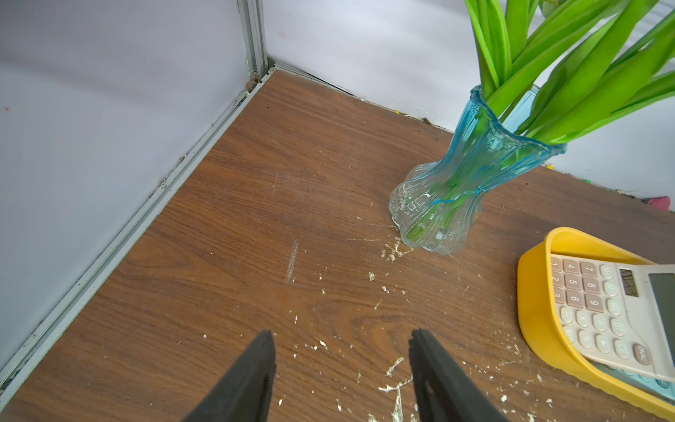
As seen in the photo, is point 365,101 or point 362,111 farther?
point 365,101

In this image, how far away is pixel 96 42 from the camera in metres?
0.23

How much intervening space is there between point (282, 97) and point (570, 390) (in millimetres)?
569

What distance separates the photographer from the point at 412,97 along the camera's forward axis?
0.46m

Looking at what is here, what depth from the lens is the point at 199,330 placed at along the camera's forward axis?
252 mm

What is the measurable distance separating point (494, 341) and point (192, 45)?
550 mm

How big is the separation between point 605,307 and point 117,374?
0.53 metres

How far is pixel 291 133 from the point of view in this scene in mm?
402

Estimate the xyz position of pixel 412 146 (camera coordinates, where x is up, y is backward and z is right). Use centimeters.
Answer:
(10.6, -43.3, 13.3)

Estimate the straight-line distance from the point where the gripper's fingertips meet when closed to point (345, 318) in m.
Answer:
0.20

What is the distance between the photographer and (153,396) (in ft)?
0.73

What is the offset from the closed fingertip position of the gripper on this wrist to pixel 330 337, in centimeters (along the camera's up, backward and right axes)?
(-8.6, -17.1, -1.0)

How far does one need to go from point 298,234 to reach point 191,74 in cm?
27.8

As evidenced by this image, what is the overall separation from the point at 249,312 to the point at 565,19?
354mm

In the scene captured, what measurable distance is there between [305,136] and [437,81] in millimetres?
257

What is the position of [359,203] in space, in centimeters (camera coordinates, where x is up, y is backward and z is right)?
(0.6, -35.6, 3.1)

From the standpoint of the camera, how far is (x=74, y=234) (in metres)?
0.27

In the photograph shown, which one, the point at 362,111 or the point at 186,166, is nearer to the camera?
the point at 186,166

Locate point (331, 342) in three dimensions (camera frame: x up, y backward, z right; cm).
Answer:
(-14.1, -26.4, -0.9)

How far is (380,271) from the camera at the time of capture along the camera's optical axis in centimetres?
31.2

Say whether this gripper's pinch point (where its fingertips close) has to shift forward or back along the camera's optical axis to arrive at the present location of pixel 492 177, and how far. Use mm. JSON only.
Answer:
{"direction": "forward", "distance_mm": 119}

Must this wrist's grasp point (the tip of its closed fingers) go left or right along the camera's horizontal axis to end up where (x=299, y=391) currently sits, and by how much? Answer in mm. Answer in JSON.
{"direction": "left", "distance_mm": 41}

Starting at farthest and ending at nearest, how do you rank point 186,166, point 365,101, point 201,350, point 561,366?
point 365,101 > point 186,166 > point 561,366 > point 201,350

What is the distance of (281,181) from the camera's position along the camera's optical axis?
354 millimetres

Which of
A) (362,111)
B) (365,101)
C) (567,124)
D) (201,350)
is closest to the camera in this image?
(567,124)

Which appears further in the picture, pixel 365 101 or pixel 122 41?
pixel 365 101

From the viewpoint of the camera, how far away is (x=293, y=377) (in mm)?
244
